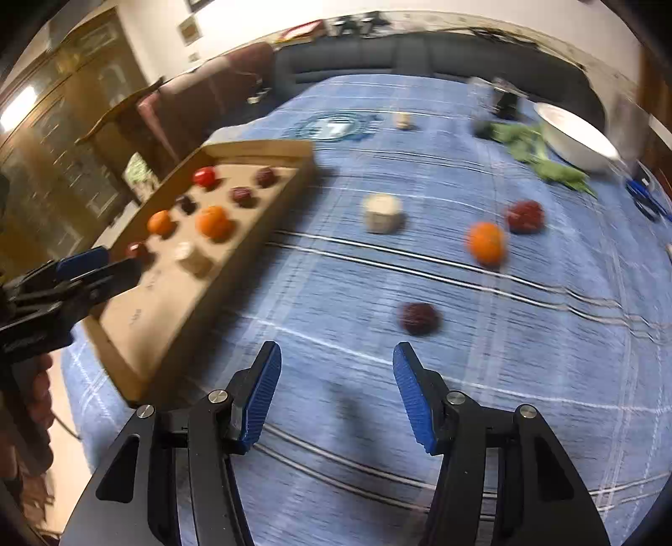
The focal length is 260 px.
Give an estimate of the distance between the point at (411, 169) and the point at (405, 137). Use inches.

Approximately 3.3 in.

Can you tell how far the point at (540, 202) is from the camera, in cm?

Approximately 19.0 cm.

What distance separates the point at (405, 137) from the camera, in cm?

Approximately 29.3 cm.

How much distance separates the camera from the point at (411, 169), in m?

Approximately 0.250 m.

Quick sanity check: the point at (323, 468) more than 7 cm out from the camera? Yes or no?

Yes.

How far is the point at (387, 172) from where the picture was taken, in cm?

Approximately 25.4 cm.

